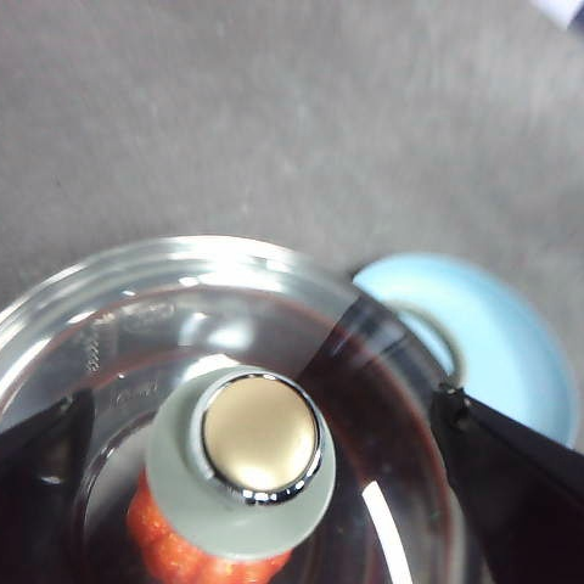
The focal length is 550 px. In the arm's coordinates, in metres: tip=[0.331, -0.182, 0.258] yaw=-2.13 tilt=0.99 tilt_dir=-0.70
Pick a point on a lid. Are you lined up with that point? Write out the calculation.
Lid: at (262, 449)
Where the gripper would land if it went straight down: (233, 467)
Error right in the picture: about 0.009 m
Error up in the picture: about 0.006 m
Picture right, in the arm's axes = (cos(yaw), sin(yaw)) = (cos(-2.13), sin(-2.13)) = (-0.531, -0.848)
Picture up, in the arm's axes = (-sin(yaw), cos(yaw)) = (0.848, -0.531)
Move = error right * picture right + error up * picture up = 0.009 * (-0.531, -0.848) + 0.006 * (0.848, -0.531) = (0.000, -0.011) m
New position = tip + move = (0.331, -0.182) + (0.000, -0.011) = (0.331, -0.193) m
Length of the move = sqrt(0.000^2 + (-0.011)^2) = 0.011 m
Lined up (within 0.02 m)? 0.011 < 0.02, so yes
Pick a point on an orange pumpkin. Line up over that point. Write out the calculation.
Orange pumpkin: at (156, 548)
Where the gripper would land if it went straight down: (233, 467)
Error right in the picture: about -0.019 m
Error up in the picture: about -0.014 m
Picture right, in the arm's axes = (cos(yaw), sin(yaw)) = (cos(-2.13), sin(-2.13)) = (-0.531, -0.848)
Picture up, in the arm's axes = (-sin(yaw), cos(yaw)) = (0.848, -0.531)
Move = error right * picture right + error up * picture up = -0.019 * (-0.531, -0.848) + (-0.014) * (0.848, -0.531) = (-0.002, 0.024) m
New position = tip + move = (0.331, -0.182) + (-0.002, 0.024) = (0.329, -0.158) m
Length of the move = sqrt((-0.002)^2 + 0.024^2) = 0.024 m
Lined up before the move (within 0.02 m)? 0.024 >= 0.02, so no
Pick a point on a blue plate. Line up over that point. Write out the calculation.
Blue plate: at (489, 340)
Where the gripper would land if it went straight down: (233, 467)
Error right in the picture: about 0.241 m
Error up in the picture: about 0.181 m
Picture right, in the arm's axes = (cos(yaw), sin(yaw)) = (cos(-2.13), sin(-2.13)) = (-0.531, -0.848)
Picture up, in the arm's axes = (-sin(yaw), cos(yaw)) = (0.848, -0.531)
Move = error right * picture right + error up * picture up = 0.241 * (-0.531, -0.848) + 0.181 * (0.848, -0.531) = (0.026, -0.300) m
New position = tip + move = (0.331, -0.182) + (0.026, -0.300) = (0.357, -0.482) m
Length of the move = sqrt(0.026^2 + (-0.300)^2) = 0.301 m
Lined up before the move (within 0.02 m)? 0.301 >= 0.02, so no
